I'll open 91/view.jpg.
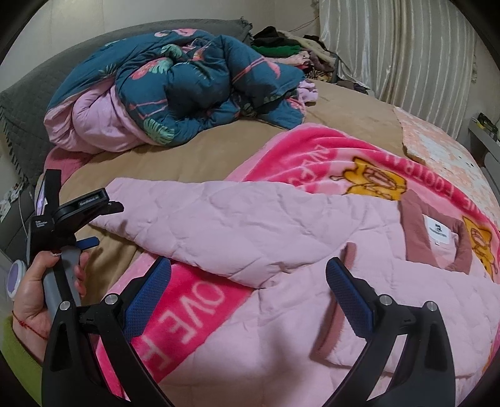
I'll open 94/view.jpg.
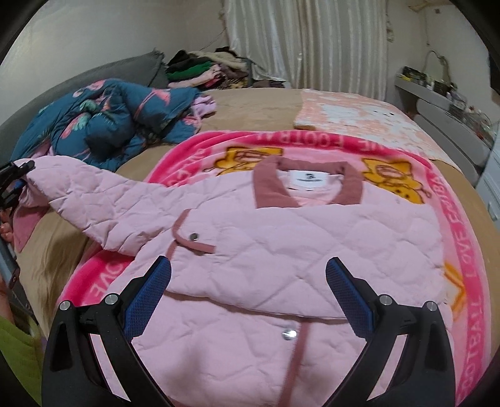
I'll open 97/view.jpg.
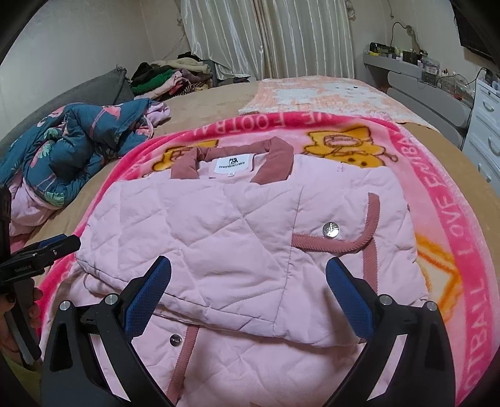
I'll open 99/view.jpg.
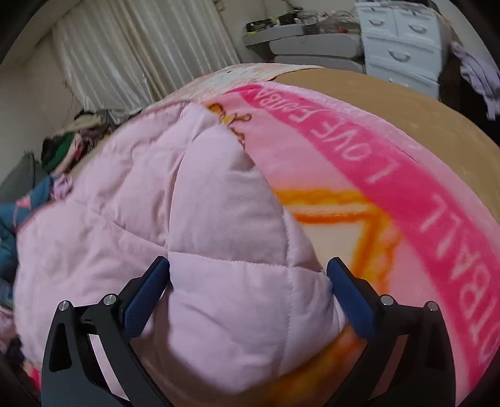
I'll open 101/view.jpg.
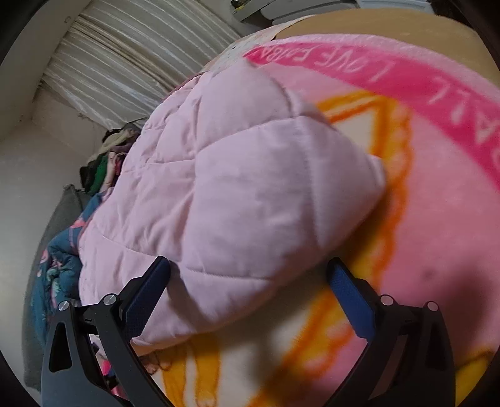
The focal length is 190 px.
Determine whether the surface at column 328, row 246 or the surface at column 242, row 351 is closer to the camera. the surface at column 328, row 246
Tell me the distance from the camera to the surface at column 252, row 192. around 86 millimeters
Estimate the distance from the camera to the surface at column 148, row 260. around 114 millimeters
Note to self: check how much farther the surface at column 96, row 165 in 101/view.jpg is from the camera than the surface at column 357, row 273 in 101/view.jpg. around 1524 millimeters
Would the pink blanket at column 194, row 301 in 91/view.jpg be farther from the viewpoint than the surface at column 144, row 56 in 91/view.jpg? nope
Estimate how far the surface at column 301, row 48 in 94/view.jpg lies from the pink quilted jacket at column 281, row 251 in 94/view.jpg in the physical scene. around 2573 millimeters
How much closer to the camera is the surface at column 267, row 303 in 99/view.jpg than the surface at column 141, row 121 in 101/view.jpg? 2080 millimeters
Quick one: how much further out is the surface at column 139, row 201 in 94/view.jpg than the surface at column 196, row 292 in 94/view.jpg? around 154 millimeters
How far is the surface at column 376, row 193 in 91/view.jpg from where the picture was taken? around 365 millimeters
